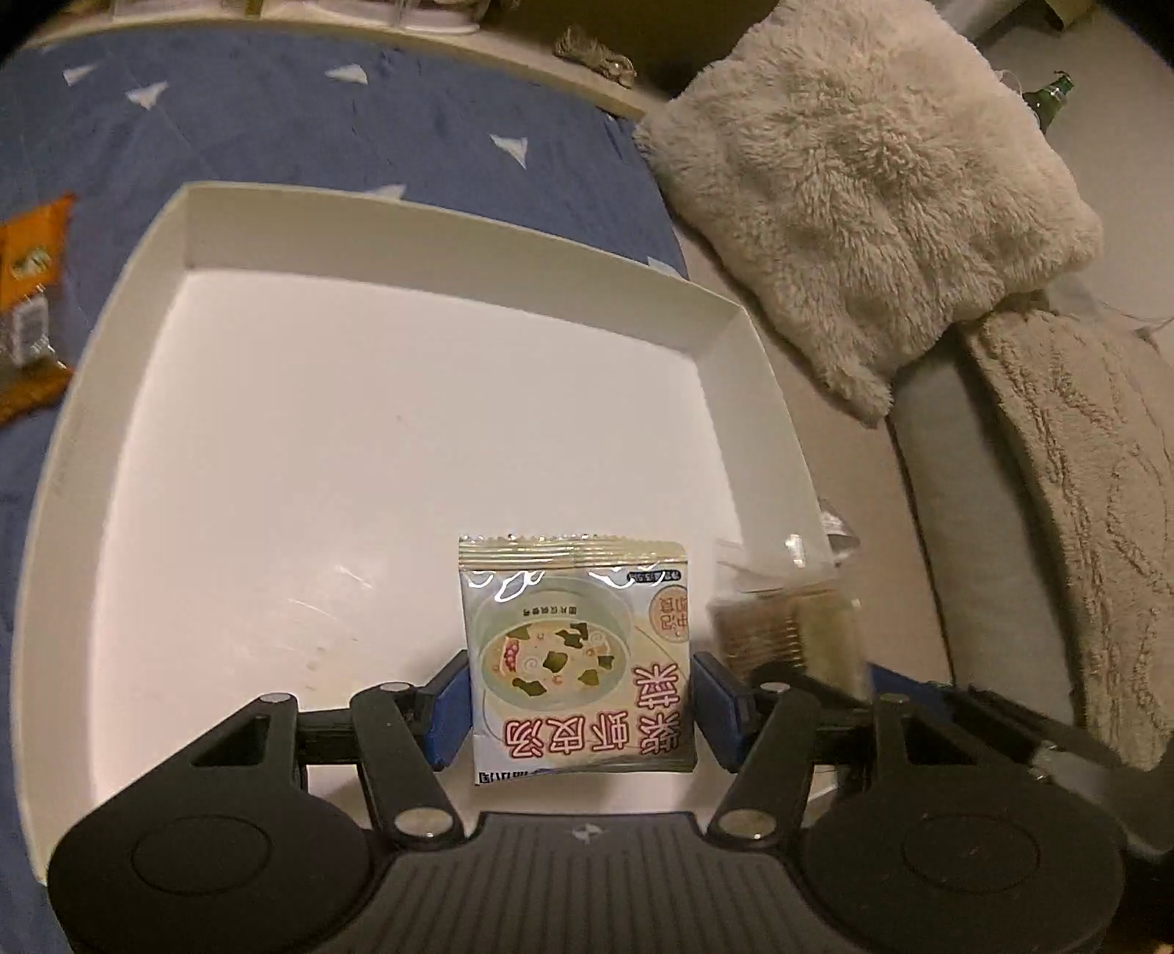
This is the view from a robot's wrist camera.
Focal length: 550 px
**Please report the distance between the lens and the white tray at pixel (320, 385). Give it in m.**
About 0.214 meters from the camera.

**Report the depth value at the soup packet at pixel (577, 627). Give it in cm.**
Maybe 13.0 centimeters.

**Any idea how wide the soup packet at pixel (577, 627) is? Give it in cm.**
It's about 5.4 centimeters across.

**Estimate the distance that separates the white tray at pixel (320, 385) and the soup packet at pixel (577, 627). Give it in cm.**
About 16.7 centimeters.

